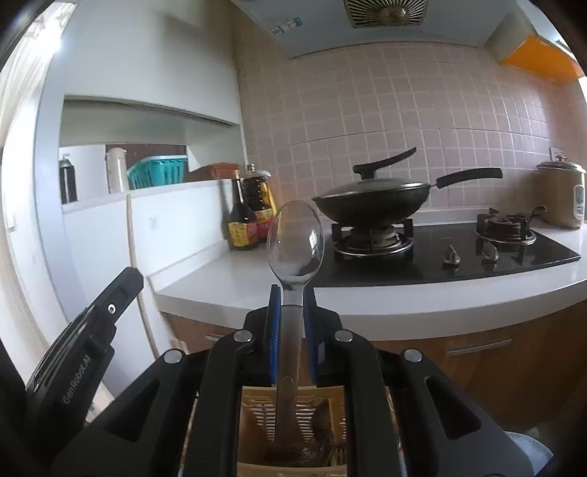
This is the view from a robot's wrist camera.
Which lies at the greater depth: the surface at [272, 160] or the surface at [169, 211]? The surface at [272, 160].
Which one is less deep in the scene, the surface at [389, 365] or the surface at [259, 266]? The surface at [389, 365].
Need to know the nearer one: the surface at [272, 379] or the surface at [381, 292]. The surface at [272, 379].
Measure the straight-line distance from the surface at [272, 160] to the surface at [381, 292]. 730 mm.
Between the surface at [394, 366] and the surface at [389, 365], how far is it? 2 mm.
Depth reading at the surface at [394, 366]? 65 mm.
